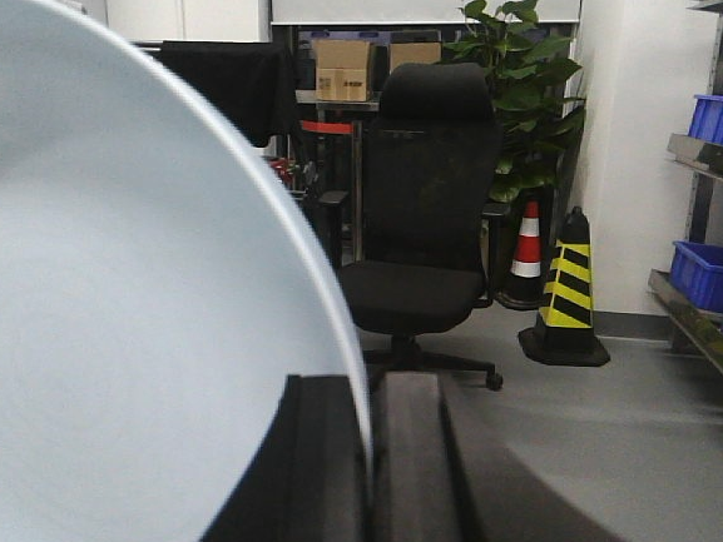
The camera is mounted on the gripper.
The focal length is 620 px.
I'd like the distance from the camera to the pale blue tint seen at (x=113, y=319).
A. 6 inches B. 1 inch C. 3 inches
A
the depth at the surface at (x=632, y=210)?
A. 999 inches B. 98 inches C. 212 inches D. 460 inches
B
Please determine how far apart the pale blue tint seen at (x=113, y=319) and the surface at (x=493, y=366) are.
A. 141 inches B. 87 inches
B
What's farther from the viewpoint: the surface at (x=198, y=183) or the surface at (x=704, y=296)?
A. the surface at (x=198, y=183) B. the surface at (x=704, y=296)
B
Can you tell how far the surface at (x=716, y=478) is from the camera?
A. 71 inches B. 138 inches
A
Distance from the surface at (x=217, y=483) to the surface at (x=632, y=210)?
A. 62 inches B. 102 inches
B
Tell me which of the surface at (x=217, y=483) and the surface at (x=493, y=366) sits nearer to the lens.
A. the surface at (x=217, y=483) B. the surface at (x=493, y=366)
A
what depth is the surface at (x=379, y=427) at
A. 7 inches B. 4 inches
B
